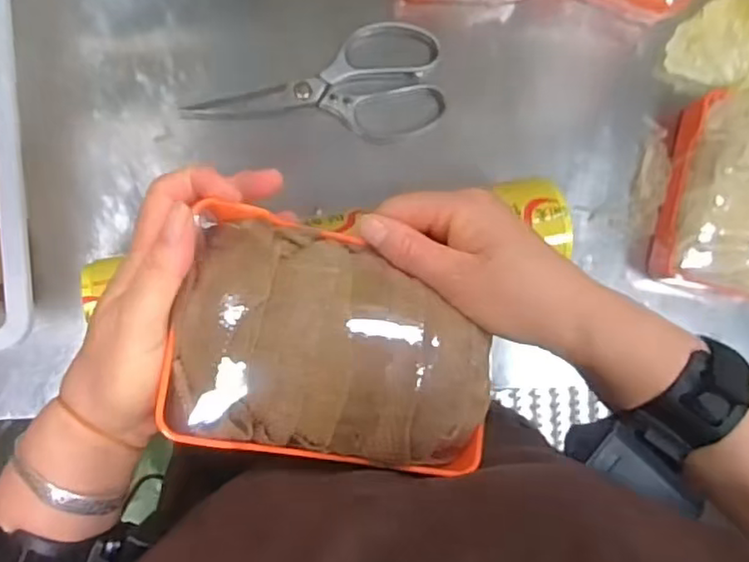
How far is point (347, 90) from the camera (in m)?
0.52
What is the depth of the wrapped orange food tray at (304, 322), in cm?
30.8
